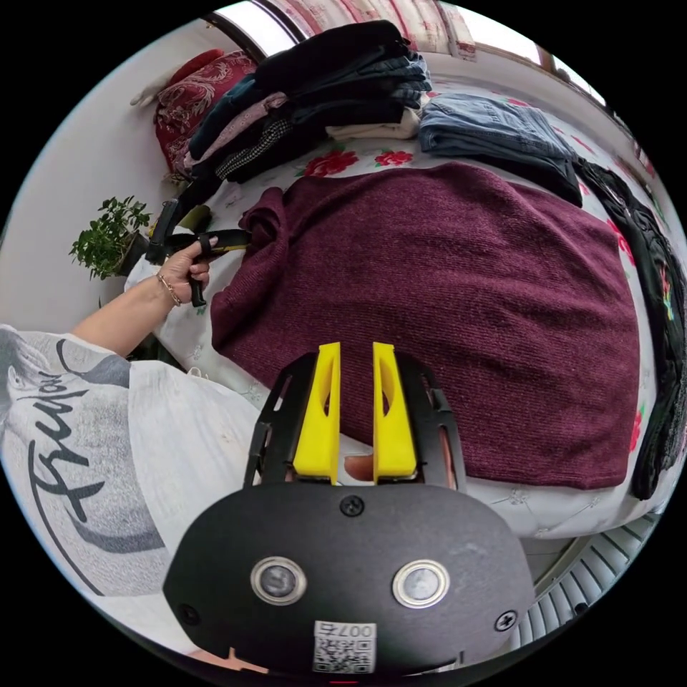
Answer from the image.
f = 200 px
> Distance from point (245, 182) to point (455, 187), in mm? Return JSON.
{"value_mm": 681}
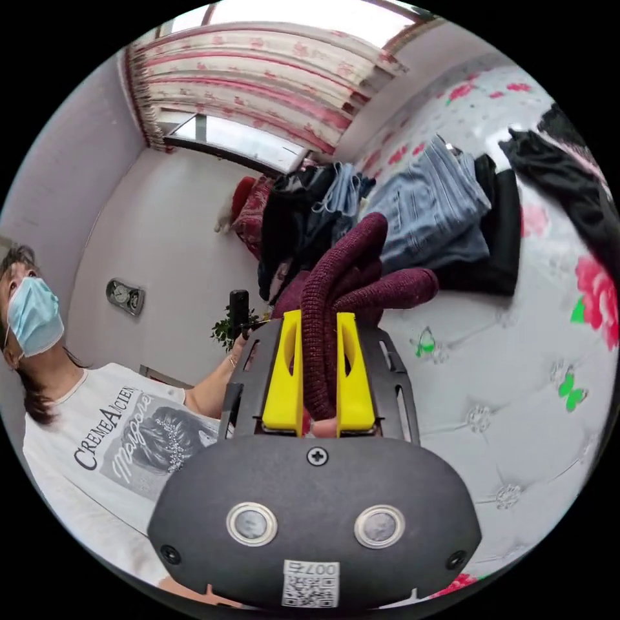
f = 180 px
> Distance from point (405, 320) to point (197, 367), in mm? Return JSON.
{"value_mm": 2071}
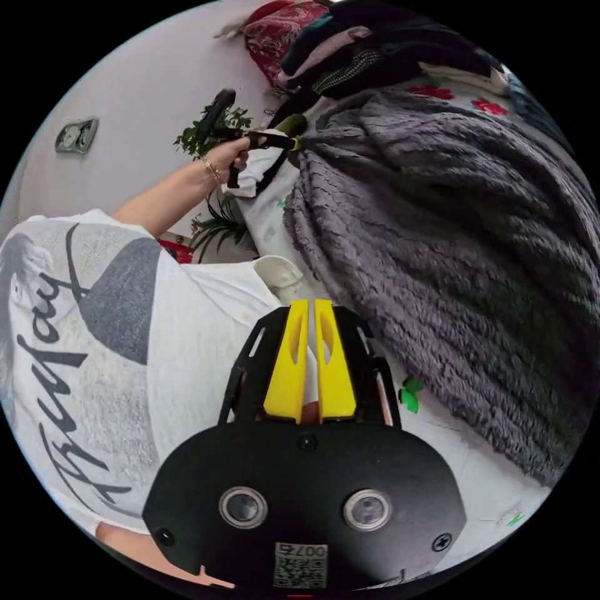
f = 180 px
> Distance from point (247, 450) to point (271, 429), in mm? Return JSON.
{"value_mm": 10}
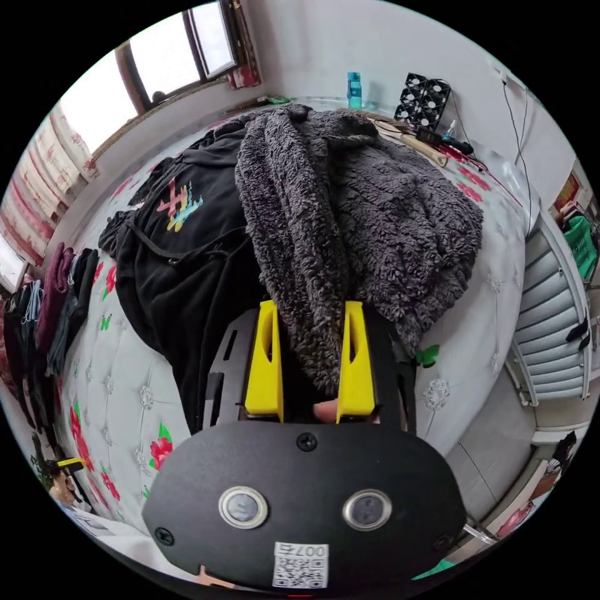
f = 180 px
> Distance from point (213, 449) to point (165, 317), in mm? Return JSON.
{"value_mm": 186}
